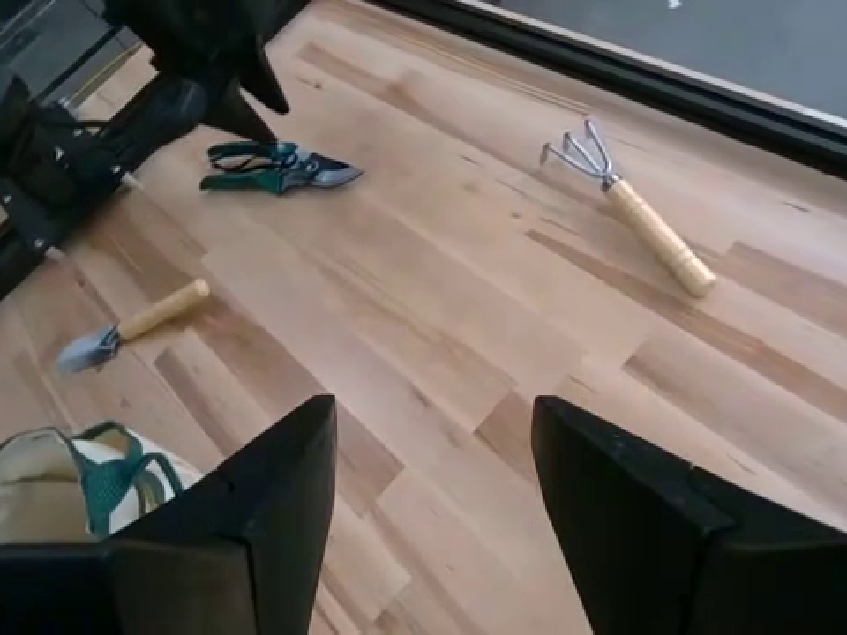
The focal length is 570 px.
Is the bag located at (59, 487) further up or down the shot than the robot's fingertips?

The bag located at (59, 487) is further down in the shot.

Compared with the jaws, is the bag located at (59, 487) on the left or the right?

The bag located at (59, 487)? left.

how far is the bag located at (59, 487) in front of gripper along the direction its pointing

The bag located at (59, 487): 7.5 inches.

